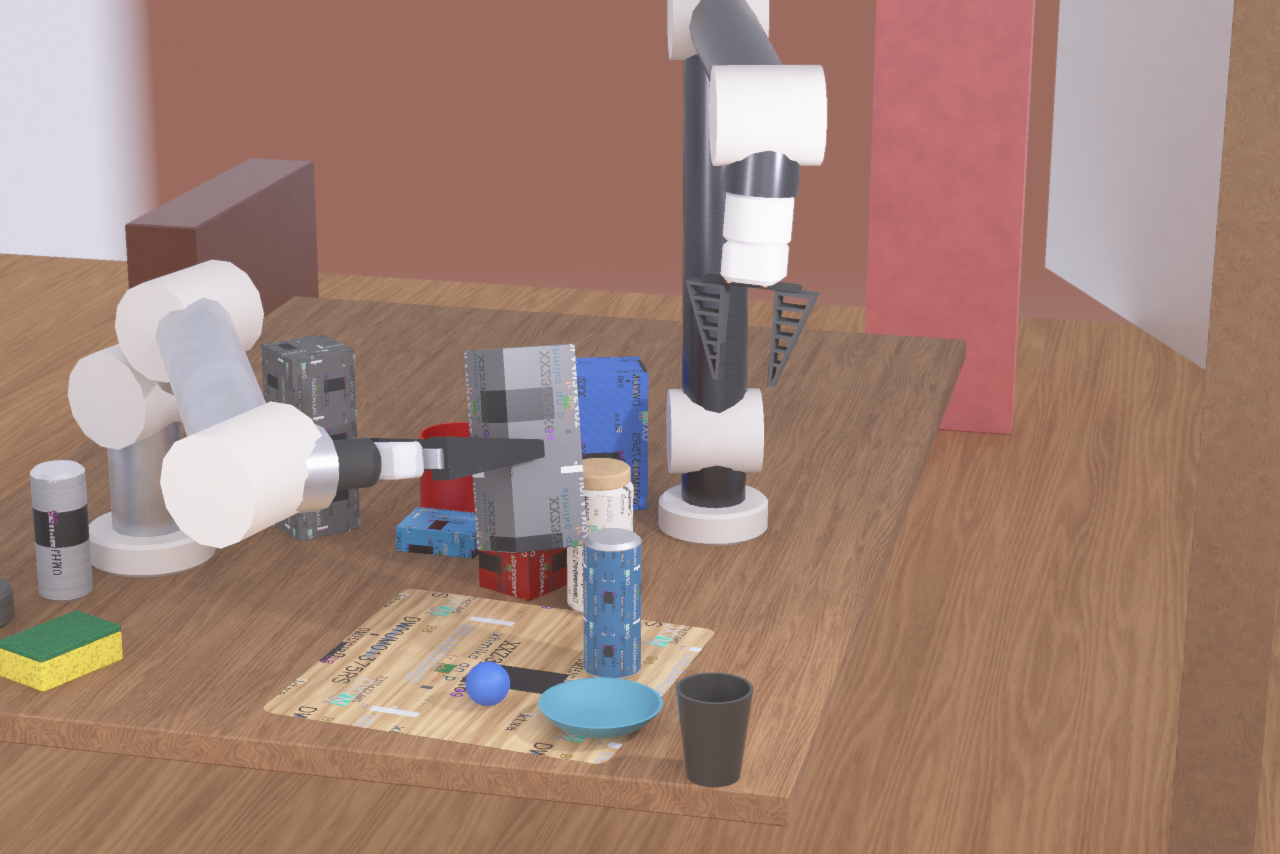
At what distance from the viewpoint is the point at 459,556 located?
257.7 cm

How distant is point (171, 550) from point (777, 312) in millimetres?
696

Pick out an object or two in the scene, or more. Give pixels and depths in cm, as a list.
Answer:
- box (528, 411): 228.4 cm
- sponge (60, 650): 224.9 cm

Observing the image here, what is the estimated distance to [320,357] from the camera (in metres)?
2.577

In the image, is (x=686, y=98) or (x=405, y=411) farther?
(x=405, y=411)

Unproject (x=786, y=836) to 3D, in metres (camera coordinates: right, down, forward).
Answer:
(0.227, 0.633, 3.817)

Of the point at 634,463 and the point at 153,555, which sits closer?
the point at 153,555

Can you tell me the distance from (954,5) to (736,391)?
3.077 metres

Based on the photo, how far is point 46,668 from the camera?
2.239 meters

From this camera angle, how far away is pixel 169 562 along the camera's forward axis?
2.518 m

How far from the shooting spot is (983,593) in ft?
15.724

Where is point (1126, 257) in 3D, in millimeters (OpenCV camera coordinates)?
(1321, -460, 6704)

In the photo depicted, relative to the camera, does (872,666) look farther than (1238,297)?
Yes

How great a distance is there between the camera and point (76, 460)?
2.876 meters

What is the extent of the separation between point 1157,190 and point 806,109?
4476 mm

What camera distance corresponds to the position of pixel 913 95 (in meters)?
5.558

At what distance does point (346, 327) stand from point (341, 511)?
83.1cm

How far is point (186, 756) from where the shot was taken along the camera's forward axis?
85.49 inches
